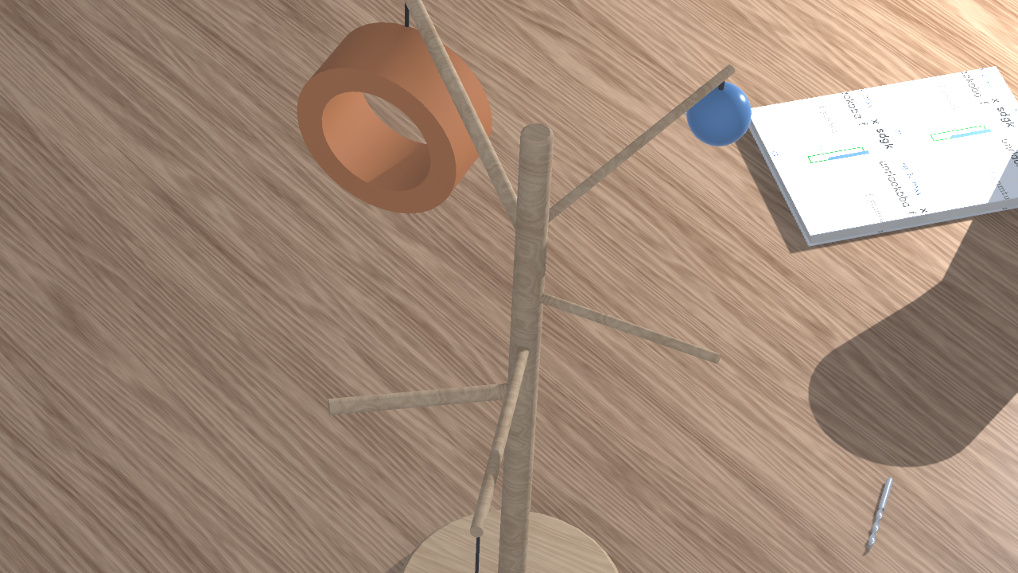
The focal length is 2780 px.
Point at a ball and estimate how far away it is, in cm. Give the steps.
Pixel: (720, 116)
Edges: (697, 137), (746, 98)
Apparent span = sqrt((746 - 697)^2 + (137 - 98)^2) = 63 px
Physical span: about 3.8 cm
Distance = focal length * physical span / apparent span = 2780 * 3.8 / 63 = 167.7 cm
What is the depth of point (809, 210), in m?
2.128
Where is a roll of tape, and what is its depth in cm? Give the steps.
Pixel: (371, 144)
Edges: (340, 43), (422, 212)
Apparent span = sqrt((422 - 340)^2 + (212 - 43)^2) = 188 px
Physical span: about 11.6 cm
Distance = focal length * physical span / apparent span = 2780 * 11.6 / 188 = 171.5 cm
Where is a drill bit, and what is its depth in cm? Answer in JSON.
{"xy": [880, 512], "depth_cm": 193.4}
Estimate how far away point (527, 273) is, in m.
1.623
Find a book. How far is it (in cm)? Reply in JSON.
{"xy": [893, 154], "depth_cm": 217.5}
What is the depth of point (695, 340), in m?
2.046
